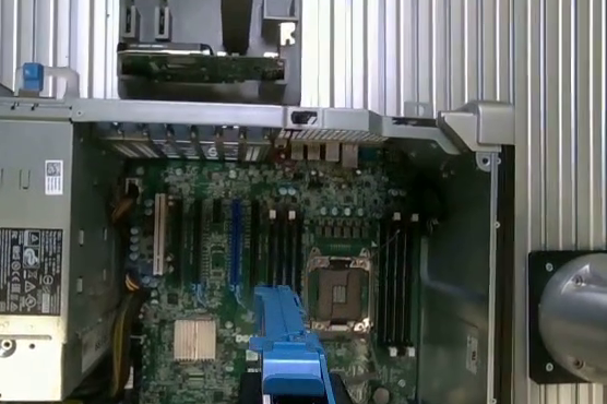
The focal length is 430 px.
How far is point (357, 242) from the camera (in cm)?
48.1
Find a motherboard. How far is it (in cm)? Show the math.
Location: (319, 228)
Edges: (128, 284), (414, 286)
Apparent size = √((414 − 128)² + (286 − 284)²) = 286 px
Physical size ≈ 30.9 cm
Distance from the camera = focal length × physical size / apparent size = 430 × 30.9 / 286 = 46.5 cm
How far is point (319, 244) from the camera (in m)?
0.478
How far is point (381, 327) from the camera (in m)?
0.479
